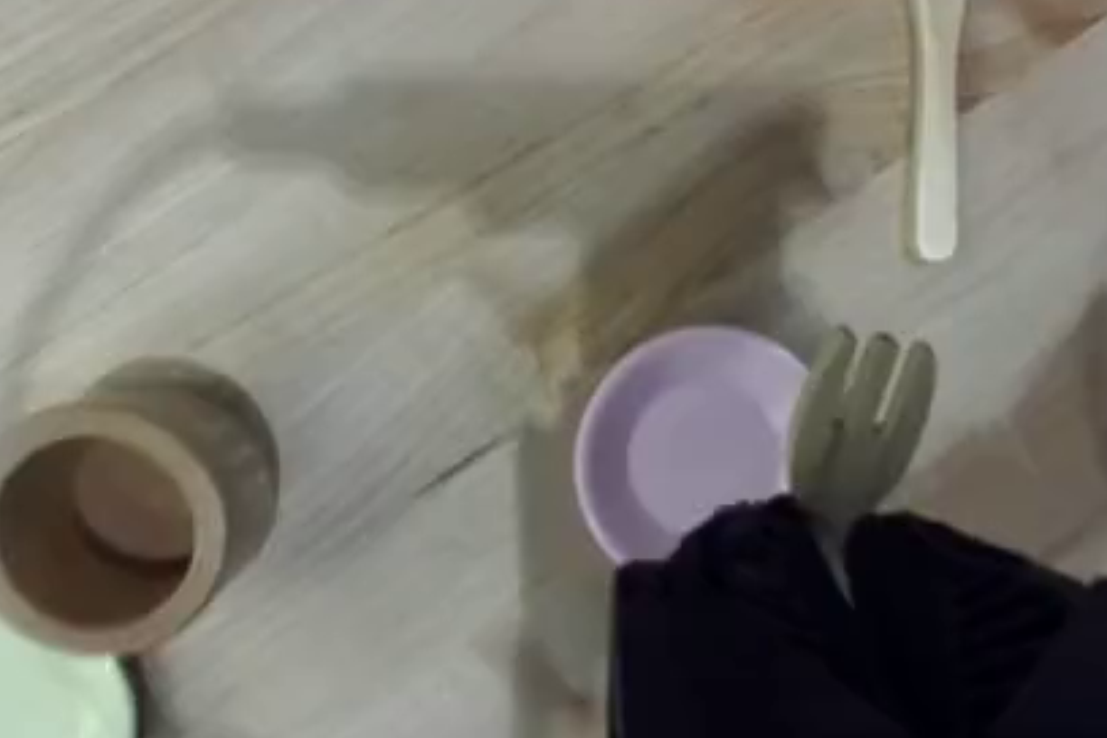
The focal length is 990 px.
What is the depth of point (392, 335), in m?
0.283
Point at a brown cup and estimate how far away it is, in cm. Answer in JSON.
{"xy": [126, 487], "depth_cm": 26.8}
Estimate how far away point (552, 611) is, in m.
0.299
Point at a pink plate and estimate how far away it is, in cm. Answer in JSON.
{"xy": [679, 440], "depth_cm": 29.3}
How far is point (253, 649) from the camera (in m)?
0.289
